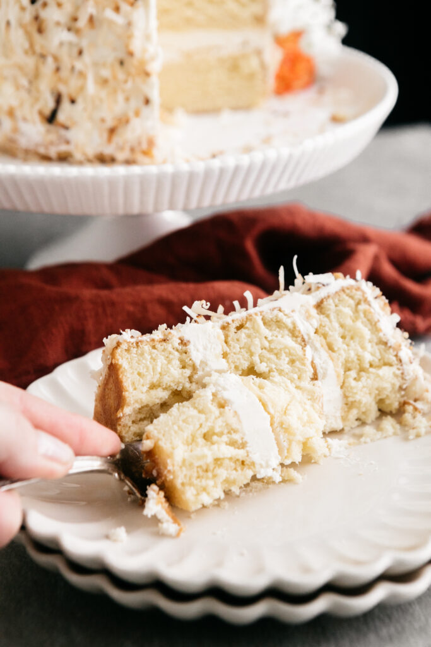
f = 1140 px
Tell me if the cake stand pedestal seen at (108,238) is beyond 200 cm from the camera. (yes/no)
no
What's the depth to the cake crumb seen at (161,512)?
46 cm
the spot at (23,82) or the spot at (165,492) nearer to camera
the spot at (165,492)
How far is the spot at (428,467) from where the picture was taken?
50 cm
Looking at this photo, what's the depth of the spot at (85,496)?
49 cm
How far does the spot at (165,492) sit from the cake stand pedestal seen at (108,238)?
31 cm
